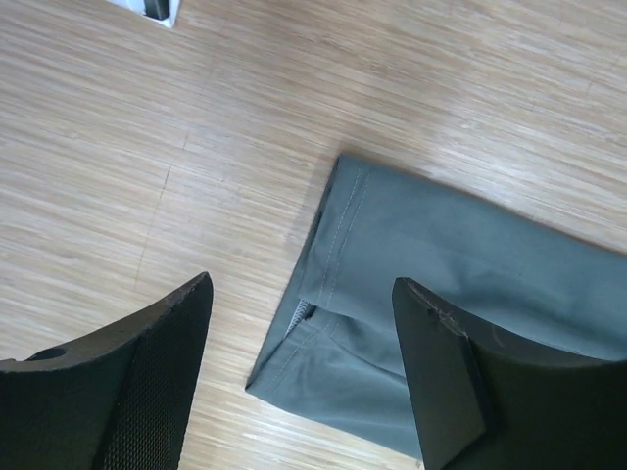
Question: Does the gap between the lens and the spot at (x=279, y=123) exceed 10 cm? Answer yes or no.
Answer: Yes.

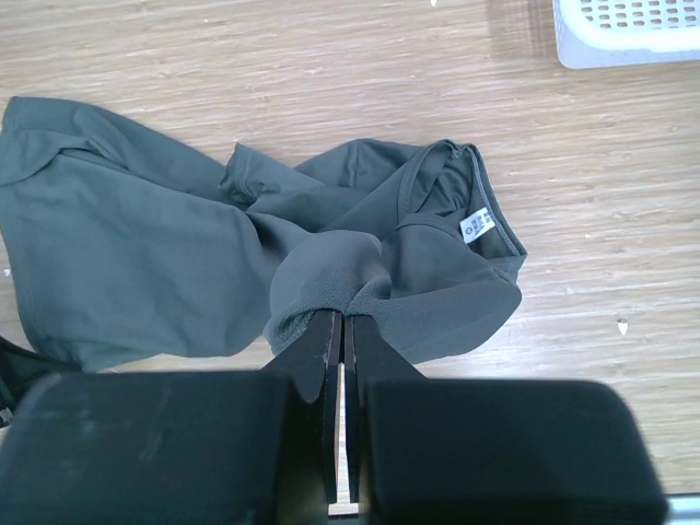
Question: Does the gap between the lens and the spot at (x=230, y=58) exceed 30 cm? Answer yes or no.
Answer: Yes.

